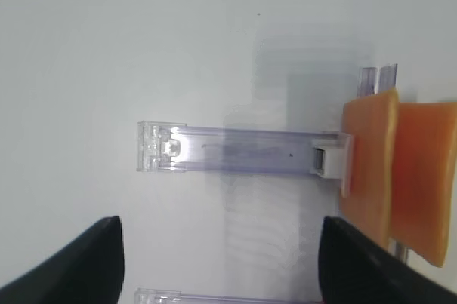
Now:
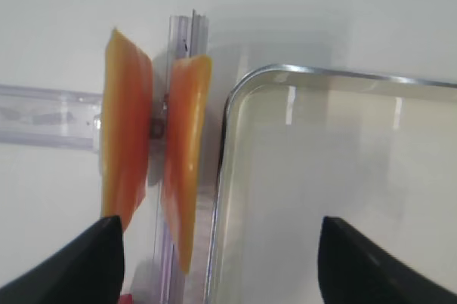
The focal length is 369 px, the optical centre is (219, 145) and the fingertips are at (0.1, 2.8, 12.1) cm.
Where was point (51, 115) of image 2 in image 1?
[264, 150]
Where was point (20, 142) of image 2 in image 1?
[238, 173]
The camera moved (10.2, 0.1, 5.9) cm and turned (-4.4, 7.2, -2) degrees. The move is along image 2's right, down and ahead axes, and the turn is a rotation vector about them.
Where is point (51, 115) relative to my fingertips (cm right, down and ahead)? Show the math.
Match in image 1: (264, 150)
Lens distortion: small
Corrected for the turn = (264, 150) rotated by (4.4, -7.2, 2) degrees = (218, 122)
Disparity in x = 218 - 51 = 167 px
Pixels from centre = 218 - 219 = -1 px
Depth = (focal length · move right - pixels from centre · move ahead) / disparity = (369 · 10.2 - (-1) · 5.9) / 167 = (3763.8 - (-5.9)) / 167 = 3769.7 / 167 = 22.6 cm
Right of the camera = (x - centre x) · depth / focal length = (51 - 219) · 22.6 / 369 = -10.3 cm
Down from the camera = (y - centre y) · depth / focal length = (115 - 145) · 22.6 / 369 = -1.8 cm
Offset = (right, down, depth) - fingertips = (-10.3, -1.8, 22.6) - (0.1, 2.8, 12.1) = (-10.4, -4.6, 10.5) cm
Between the fingers? no
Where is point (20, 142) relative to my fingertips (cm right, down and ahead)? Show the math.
Match in image 1: (238, 173)
Lens distortion: small
Corrected for the turn = (238, 173) rotated by (4.4, -7.2, 2) degrees = (191, 144)
Disparity in x = 191 - 20 = 171 px
Pixels from centre = 191 - 219 = -28 px
Depth = (focal length · move right - pixels from centre · move ahead) / disparity = (369 · 10.2 - (-28) · 5.9) / 171 = (3763.8 - (-165.2)) / 171 = 3929 / 171 = 23.0 cm
Right of the camera ≈ -12.3 cm
Down from the camera ≈ -0.2 cm
Offset = (right, down, depth) - fingertips = (-12.3, -0.2, 23.0) - (0.1, 2.8, 12.1) = (-12.4, -3.0, 10.9) cm
Between the fingers? no
